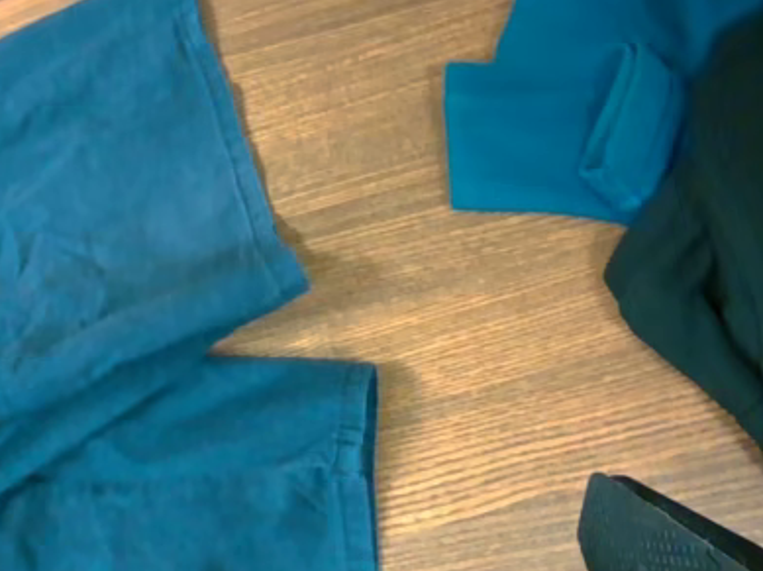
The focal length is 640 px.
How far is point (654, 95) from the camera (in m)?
0.286
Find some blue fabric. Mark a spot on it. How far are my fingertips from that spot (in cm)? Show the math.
Where the fingertips would meet: pixel (288, 502), depth ~ 9.5 cm
Blue fabric: pixel (563, 114), depth ~ 30.3 cm
Forward = object depth - fingertip depth = 30.3 - 9.5 = 20.8 cm
Right of the fingertips ~ 13.1 cm
Down from the fingertips ~ -10.8 cm
Total distance = sqrt(forward**2 + right**2 + down**2) = sqrt(20.8**2 + 13.1**2 + (-10.8)**2) = 26.8 cm
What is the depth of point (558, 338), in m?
0.283
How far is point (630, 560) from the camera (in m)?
0.083
